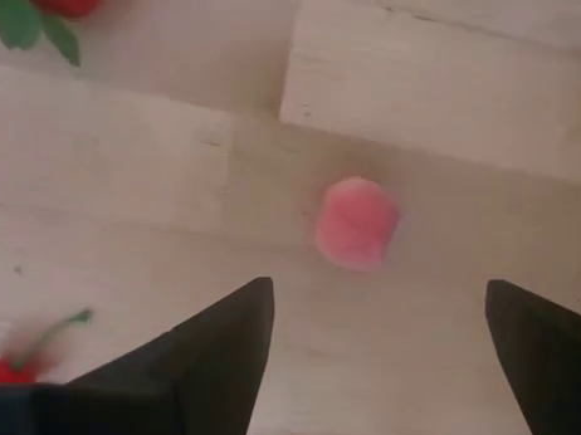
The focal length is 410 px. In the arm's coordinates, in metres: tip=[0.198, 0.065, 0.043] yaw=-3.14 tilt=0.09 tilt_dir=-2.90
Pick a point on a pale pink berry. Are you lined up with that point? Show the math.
Pale pink berry: at (357, 225)
Spot straight below the gripper: (369, 232)
Offset right in the image ~ -0.005 m
Offset up in the image ~ 0.003 m
Image right, in the arm's axes = (cos(yaw), sin(yaw)) = (cos(-3.14), sin(-3.14)) = (-1.000, -0.002)
Image up, in the arm's axes = (-sin(yaw), cos(yaw)) = (0.002, -1.000)
Move = offset right * image right + offset up * image up = -0.005 * (-1.000, -0.002) + 0.003 * (0.002, -1.000) = (0.005, -0.003) m
New position = tip + move = (0.198, 0.065) + (0.005, -0.003) = (0.203, 0.062) m
Length of the move = sqrt(0.005**2 + (-0.003)**2) = 0.006 m
Lined up (within 0.02 m)? 0.006 < 0.02, so yes
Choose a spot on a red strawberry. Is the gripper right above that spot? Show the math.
Red strawberry: at (0, 368)
Spot straight below the gripper: (369, 232)
Offset right in the image ~ -0.147 m
Offset up in the image ~ -0.054 m
Image right, in the arm's axes = (cos(yaw), sin(yaw)) = (cos(-3.14), sin(-3.14)) = (-1.000, -0.002)
Image up, in the arm's axes = (-sin(yaw), cos(yaw)) = (0.002, -1.000)
Move = offset right * image right + offset up * image up = -0.147 * (-1.000, -0.002) + (-0.054) * (0.002, -1.000) = (0.147, 0.054) m
New position = tip + move = (0.198, 0.065) + (0.147, 0.054) = (0.345, 0.119) m
Length of the move = sqrt(0.147**2 + 0.054**2) = 0.157 m
Lined up (within 0.02 m)? 0.157 >= 0.02, so no
